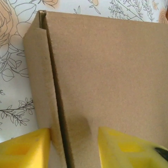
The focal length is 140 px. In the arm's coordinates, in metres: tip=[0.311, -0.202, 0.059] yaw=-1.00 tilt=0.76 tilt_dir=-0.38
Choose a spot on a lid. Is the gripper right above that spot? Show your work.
Lid: pixel (112, 69)
Where the gripper would land: (74, 134)
Error right in the image ≈ 0.038 m
Error up in the image ≈ 0.044 m
Image right, in the arm's axes = (cos(yaw), sin(yaw)) = (cos(-1.00), sin(-1.00)) = (0.540, -0.841)
Image up, in the arm's axes = (-sin(yaw), cos(yaw)) = (0.841, 0.540)
Move = error right × image right + error up × image up = 0.038 × (0.540, -0.841) + 0.044 × (0.841, 0.540) = (0.058, -0.008) m
New position = tip + move = (0.311, -0.202) + (0.058, -0.008) = (0.369, -0.210) m
Distance to move = √(0.058² + (-0.008)²) = 0.059 m
Lined up (within 0.02 m)? 0.059 ≥ 0.02, so no
